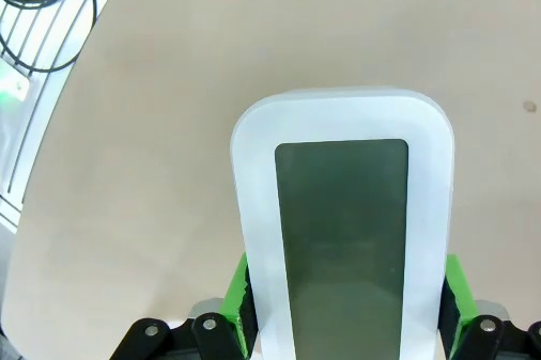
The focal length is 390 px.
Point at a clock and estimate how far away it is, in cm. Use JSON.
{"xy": [341, 233], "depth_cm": 11.2}
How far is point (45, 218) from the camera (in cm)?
30.3
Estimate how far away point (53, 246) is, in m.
0.312
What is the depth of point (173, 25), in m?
0.275
